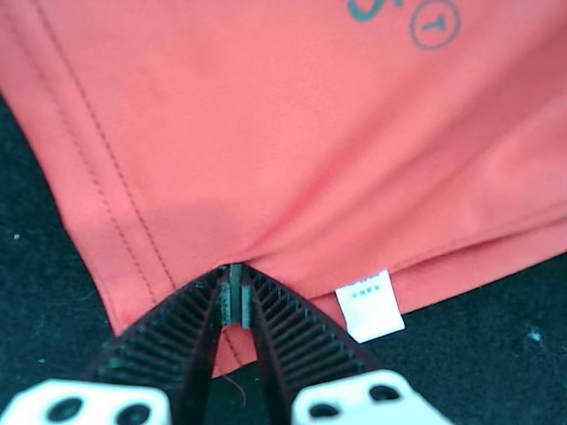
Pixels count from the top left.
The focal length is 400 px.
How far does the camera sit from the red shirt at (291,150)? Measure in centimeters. 12.6 cm
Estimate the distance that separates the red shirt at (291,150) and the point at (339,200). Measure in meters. 0.023 m
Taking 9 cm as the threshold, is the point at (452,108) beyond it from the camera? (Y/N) Y
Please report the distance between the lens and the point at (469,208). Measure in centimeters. 13.9 cm
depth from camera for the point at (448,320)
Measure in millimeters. 156 mm
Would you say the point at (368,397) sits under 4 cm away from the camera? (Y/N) N
